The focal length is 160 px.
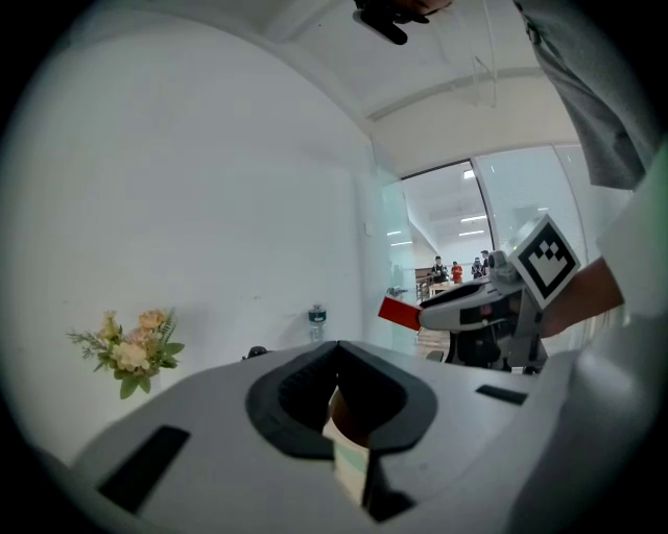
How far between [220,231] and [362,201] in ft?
2.95

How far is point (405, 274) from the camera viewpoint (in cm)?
132.1

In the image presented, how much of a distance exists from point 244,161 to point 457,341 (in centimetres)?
72.2

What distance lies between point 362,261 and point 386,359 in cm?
89.6

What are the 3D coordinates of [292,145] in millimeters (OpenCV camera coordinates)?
(-196, -560, 614)

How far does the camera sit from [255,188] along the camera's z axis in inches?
18.92

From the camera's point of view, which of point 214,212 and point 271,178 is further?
point 271,178

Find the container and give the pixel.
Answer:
(348, 419)

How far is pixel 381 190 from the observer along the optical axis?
3.952 feet

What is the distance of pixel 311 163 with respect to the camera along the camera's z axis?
696mm

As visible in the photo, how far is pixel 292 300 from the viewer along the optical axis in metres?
0.56

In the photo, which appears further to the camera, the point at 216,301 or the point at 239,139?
the point at 239,139

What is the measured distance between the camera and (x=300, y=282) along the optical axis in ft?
1.96

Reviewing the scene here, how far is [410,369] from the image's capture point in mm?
69

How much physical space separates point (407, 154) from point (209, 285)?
205.4cm

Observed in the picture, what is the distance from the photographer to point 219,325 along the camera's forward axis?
368mm

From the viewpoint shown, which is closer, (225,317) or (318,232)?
(225,317)

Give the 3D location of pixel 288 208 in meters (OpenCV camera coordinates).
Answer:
(-0.182, -0.226, 0.583)
